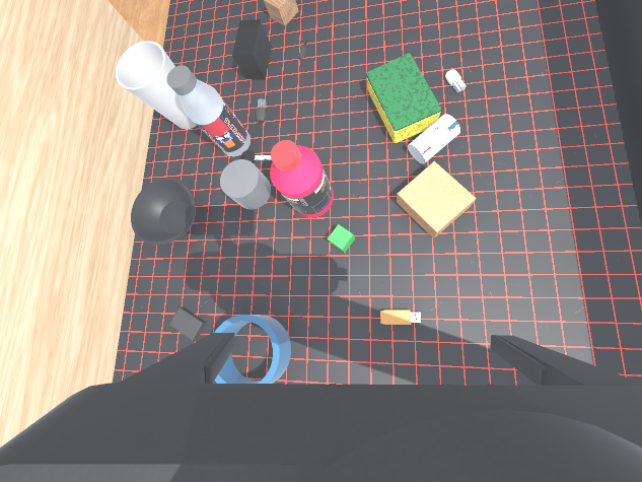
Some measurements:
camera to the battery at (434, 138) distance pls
0.421 m
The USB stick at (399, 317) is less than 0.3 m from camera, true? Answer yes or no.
no
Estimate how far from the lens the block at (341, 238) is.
0.424 m
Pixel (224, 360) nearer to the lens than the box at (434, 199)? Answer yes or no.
yes
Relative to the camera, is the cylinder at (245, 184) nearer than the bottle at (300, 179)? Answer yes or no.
no
